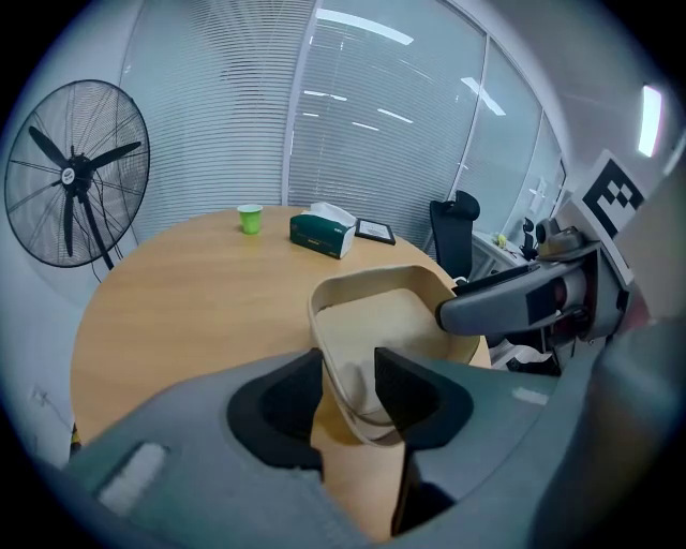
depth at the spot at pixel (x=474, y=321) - 82 mm
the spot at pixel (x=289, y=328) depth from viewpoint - 230 mm
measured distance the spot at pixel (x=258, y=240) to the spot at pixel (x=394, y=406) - 468 mm
